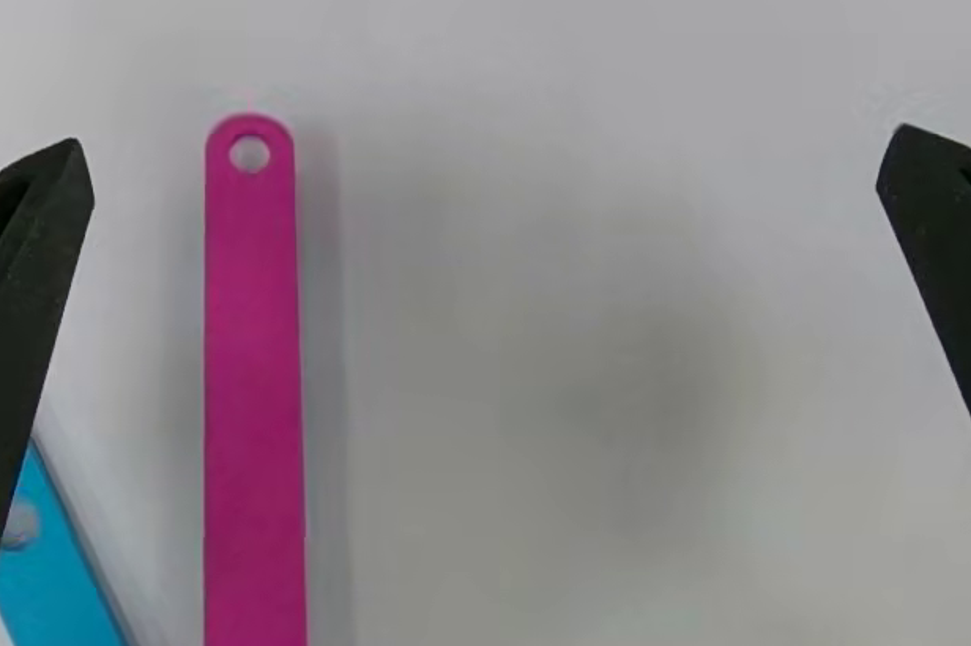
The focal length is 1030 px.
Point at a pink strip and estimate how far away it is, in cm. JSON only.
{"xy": [254, 530], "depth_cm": 20.2}
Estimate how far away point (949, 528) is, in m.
0.231
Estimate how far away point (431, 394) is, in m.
0.228
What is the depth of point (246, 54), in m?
0.251
